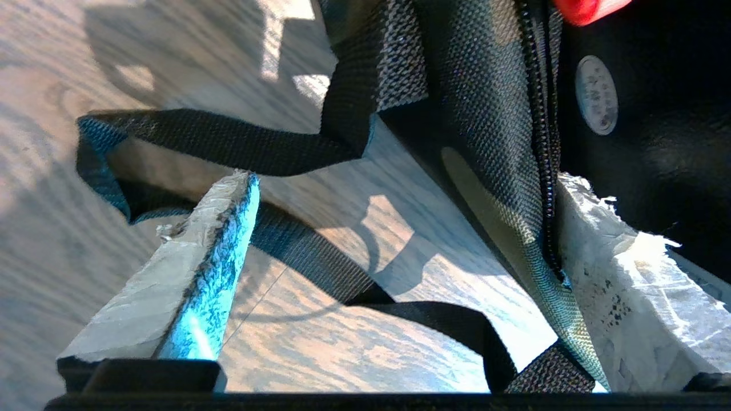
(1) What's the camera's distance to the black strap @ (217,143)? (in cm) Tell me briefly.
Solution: 17.6 cm.
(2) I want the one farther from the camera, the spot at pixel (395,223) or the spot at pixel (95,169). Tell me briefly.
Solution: Looks like the spot at pixel (395,223).
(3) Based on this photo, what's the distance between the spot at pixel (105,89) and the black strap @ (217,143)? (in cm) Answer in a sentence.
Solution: That's roughly 5.9 cm.
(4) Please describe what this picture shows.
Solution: A camouflage-patterned fabric item with a zipper and a dark strap lies on a sunlit wood-grain surface, with two gripper fingers covered in worn, whitish material in the foreground.
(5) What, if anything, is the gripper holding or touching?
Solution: The gripper does not appear to be holding anything between its open fingers, although its right finger is close to or against the camouflage-patterned fabric item.
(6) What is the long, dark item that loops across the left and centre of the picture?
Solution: A black fabric strap
